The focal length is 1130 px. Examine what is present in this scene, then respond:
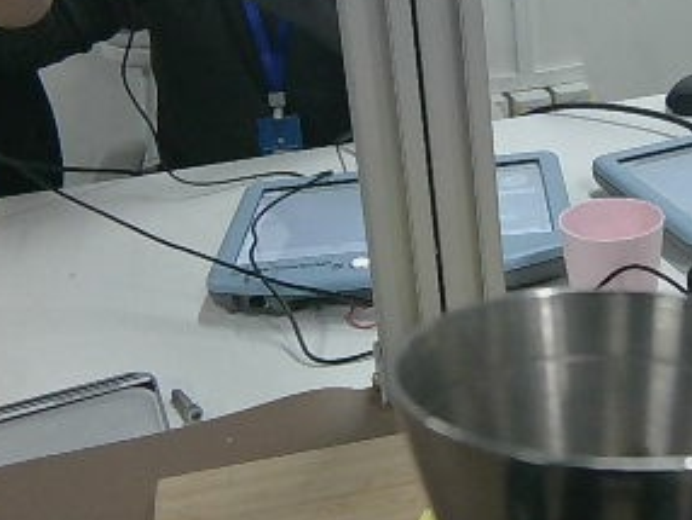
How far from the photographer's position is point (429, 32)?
0.485 m

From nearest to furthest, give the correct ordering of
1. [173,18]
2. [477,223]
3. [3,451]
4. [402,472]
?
[402,472] < [477,223] < [3,451] < [173,18]

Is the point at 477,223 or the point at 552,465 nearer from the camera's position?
the point at 552,465

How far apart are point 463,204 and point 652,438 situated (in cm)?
39.1

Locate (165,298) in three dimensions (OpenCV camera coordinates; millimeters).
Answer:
(-146, 31, 967)

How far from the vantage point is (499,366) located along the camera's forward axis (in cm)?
13.8

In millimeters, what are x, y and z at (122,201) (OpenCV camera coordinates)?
(-225, -61, 1191)

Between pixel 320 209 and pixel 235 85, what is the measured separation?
399mm

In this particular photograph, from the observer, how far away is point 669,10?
2516 millimetres

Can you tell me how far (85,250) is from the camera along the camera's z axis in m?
1.083

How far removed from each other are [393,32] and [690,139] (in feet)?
2.100

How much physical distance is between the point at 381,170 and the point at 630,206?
1.153 feet

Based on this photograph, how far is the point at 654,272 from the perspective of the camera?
0.728m

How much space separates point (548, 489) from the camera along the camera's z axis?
0.338 feet

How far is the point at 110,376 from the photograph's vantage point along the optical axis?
85.8cm

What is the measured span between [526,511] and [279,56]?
1263mm

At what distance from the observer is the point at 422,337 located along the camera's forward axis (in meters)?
0.131

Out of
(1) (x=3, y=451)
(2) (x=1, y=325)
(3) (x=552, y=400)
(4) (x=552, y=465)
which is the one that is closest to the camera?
(4) (x=552, y=465)

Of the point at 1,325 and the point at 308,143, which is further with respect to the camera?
the point at 308,143

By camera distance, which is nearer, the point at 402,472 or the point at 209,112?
the point at 402,472

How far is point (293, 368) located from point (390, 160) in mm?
346

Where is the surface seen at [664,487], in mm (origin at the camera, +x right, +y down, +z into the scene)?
(29, 21, 102)

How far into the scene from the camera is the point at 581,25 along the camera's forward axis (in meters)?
2.513
